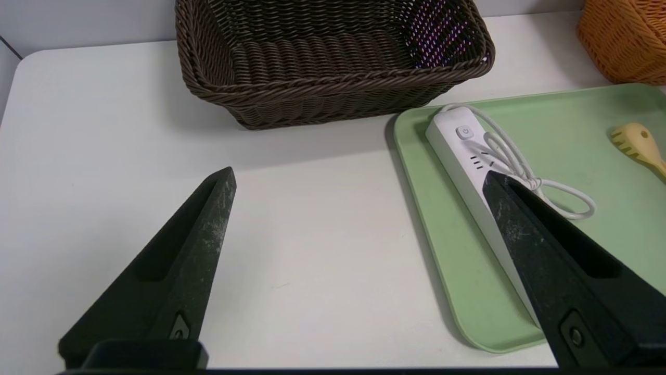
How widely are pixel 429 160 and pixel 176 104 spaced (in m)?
0.30

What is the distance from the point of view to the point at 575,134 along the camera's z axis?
1.351ft

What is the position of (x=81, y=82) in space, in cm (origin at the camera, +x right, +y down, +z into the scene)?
(-30.1, -13.0, 39.9)

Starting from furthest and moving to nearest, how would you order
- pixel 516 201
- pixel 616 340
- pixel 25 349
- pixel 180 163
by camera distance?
pixel 180 163
pixel 25 349
pixel 516 201
pixel 616 340

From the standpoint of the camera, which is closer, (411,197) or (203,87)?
(203,87)

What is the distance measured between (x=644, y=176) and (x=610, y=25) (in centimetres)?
20.4

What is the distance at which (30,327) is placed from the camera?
0.920 ft

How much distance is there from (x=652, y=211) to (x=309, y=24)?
18.07 inches

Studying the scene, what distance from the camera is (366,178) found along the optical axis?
367 mm

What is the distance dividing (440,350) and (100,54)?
51.5cm

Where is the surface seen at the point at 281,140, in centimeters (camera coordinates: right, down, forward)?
(-5.7, -5.5, 38.1)

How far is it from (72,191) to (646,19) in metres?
0.67

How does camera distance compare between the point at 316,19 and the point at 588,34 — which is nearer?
the point at 316,19

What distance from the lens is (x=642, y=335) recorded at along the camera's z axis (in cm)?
6.2

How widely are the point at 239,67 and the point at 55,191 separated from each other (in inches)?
9.25

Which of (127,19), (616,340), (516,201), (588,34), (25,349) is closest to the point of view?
(616,340)

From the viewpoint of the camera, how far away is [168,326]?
0.07 meters

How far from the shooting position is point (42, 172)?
344 mm

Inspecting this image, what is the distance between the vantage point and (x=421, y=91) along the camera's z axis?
0.35 metres

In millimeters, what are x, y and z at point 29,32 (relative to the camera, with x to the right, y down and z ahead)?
(-360, -186, 395)

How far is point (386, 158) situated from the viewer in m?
0.38

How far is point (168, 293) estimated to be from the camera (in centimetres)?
7.0

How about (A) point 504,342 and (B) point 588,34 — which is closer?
(A) point 504,342
